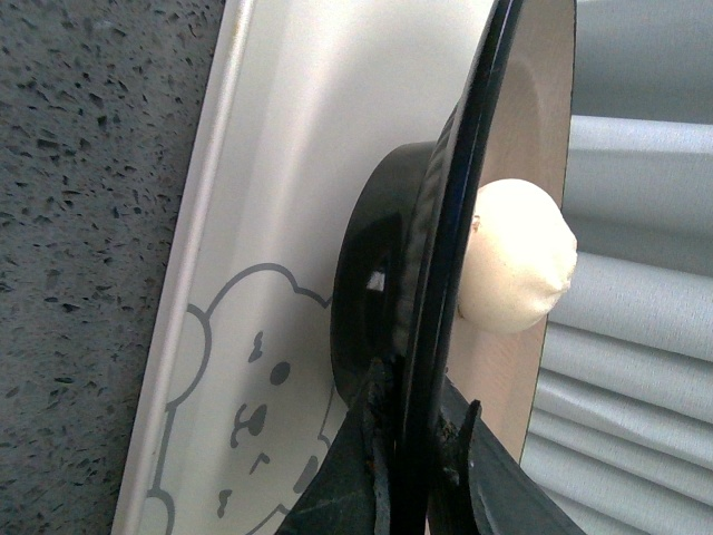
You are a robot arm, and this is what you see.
> Depth of the surface at column 221, row 380 minus depth of the surface at column 435, row 505?
a) 1.2 inches b) 0.3 inches c) 0.6 inches d) 2.5 inches
d) 2.5 inches
> How far does the camera sit from the surface at column 361, row 245?
a) 10.3 inches b) 5.1 inches
b) 5.1 inches
> How much more remote from the camera is the surface at column 622, row 502 than the surface at column 117, row 198?
a) 4.0 inches b) 8.0 inches c) 2.0 inches
b) 8.0 inches
> Give the depth of the surface at column 99, row 50 relative to the camera.
a) 1.8 inches b) 7.0 inches c) 3.5 inches
c) 3.5 inches
> I'm wondering how far the surface at column 99, row 50 is from the surface at column 603, row 289.
a) 6.1 inches b) 59.2 inches c) 27.8 inches d) 13.1 inches
d) 13.1 inches
> Give me the depth of the surface at column 603, row 289.
a) 7.6 inches b) 12.6 inches
b) 12.6 inches
